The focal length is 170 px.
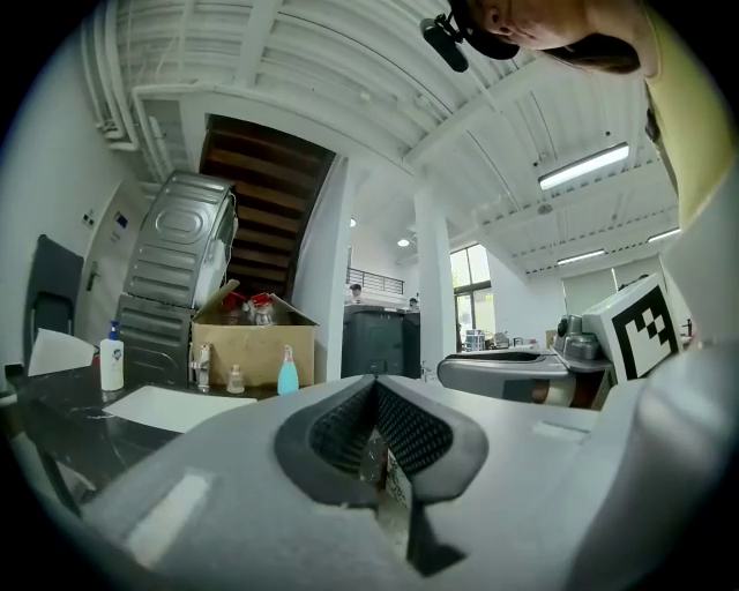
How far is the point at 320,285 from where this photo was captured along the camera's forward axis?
4.444ft

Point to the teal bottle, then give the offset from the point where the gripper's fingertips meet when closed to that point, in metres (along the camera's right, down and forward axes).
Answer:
[285,372], offset (-0.339, 0.251, 0.486)

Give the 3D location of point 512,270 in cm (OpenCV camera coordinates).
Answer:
(359.8, -57.6, 377.3)

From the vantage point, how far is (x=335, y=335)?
107.4 cm

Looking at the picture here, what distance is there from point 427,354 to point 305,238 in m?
2.164

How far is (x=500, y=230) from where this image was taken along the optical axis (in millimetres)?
2412

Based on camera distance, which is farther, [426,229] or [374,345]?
[426,229]

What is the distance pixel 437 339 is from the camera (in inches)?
53.30

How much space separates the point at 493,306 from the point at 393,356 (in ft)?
17.960

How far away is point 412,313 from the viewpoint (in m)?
1.713

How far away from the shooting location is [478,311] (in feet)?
18.918

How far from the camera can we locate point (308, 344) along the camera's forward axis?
74.6 cm

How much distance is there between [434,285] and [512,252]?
3.518 m

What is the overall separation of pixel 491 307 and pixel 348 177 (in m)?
6.130

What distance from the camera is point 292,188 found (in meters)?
1.617

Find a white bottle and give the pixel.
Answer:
(111, 358)

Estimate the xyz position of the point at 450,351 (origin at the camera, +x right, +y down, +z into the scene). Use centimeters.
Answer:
(65.9, 49.2, 135.0)

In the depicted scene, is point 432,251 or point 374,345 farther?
point 432,251

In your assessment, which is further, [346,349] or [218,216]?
[346,349]
